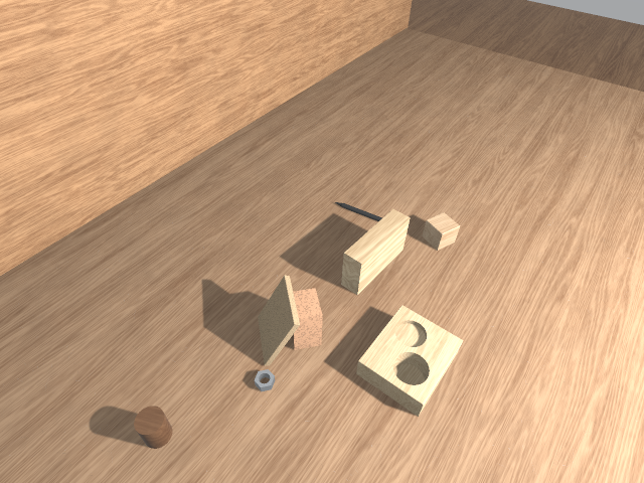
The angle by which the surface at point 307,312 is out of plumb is 88 deg.
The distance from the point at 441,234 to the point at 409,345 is 10 inches.
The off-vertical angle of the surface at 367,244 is 90 deg.
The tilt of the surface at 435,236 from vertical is 0 deg.
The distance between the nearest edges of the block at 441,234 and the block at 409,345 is 7 inches.
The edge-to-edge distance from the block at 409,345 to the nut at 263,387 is 5 inches.
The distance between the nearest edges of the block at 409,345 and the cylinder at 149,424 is 11 inches.
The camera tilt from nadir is 44 deg.
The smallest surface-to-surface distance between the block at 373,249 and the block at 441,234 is 2 inches.
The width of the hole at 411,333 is 2 inches.
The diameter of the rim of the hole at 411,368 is 2 inches.
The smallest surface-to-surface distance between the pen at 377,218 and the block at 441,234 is 3 inches.
